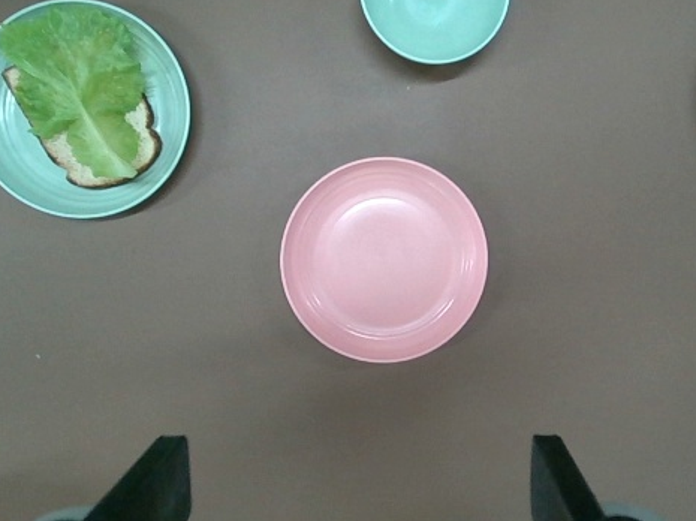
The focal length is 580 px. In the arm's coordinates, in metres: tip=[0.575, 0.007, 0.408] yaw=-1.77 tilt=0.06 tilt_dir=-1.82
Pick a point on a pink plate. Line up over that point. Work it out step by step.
Pink plate: at (385, 241)
Spot straight below the gripper: (365, 256)
Offset right in the image ≈ 0.020 m
Offset up in the image ≈ 0.013 m
Image right, in the arm's axes = (cos(yaw), sin(yaw)) = (cos(-1.77), sin(-1.77)) = (-0.198, -0.980)
Image up, in the arm's axes = (-sin(yaw), cos(yaw)) = (0.980, -0.198)
Move = offset right × image right + offset up × image up = 0.020 × (-0.198, -0.980) + 0.013 × (0.980, -0.198) = (0.009, -0.022) m
New position = tip + move = (0.575, 0.007) + (0.009, -0.022) = (0.584, -0.015) m
Length of the move = √(0.009² + (-0.022)²) = 0.024 m
Lined up to begin with (within 0.02 m)? 0.024 ≥ 0.02, so no
